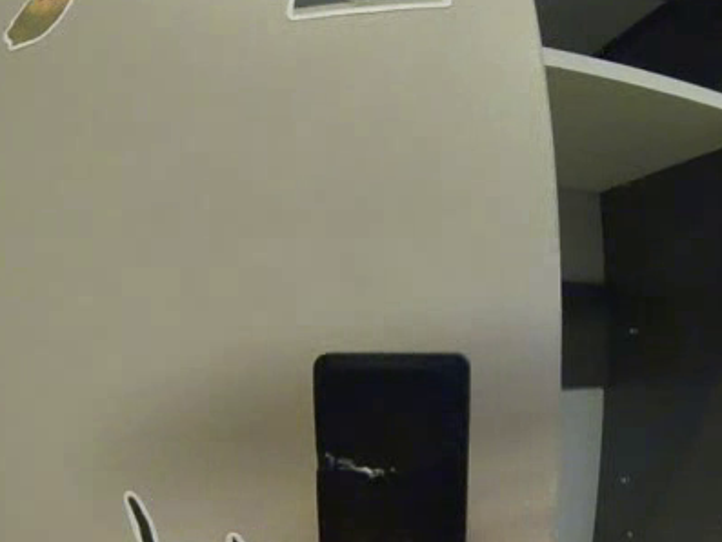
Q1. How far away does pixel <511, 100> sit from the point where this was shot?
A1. 16.2 cm

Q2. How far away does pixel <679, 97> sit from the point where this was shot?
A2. 30.1 cm

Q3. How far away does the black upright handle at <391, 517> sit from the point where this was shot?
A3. 10.8 cm

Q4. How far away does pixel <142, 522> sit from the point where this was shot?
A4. 15.8 cm

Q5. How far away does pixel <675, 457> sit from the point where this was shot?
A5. 40.9 cm

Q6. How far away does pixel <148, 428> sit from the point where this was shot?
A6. 16.3 cm

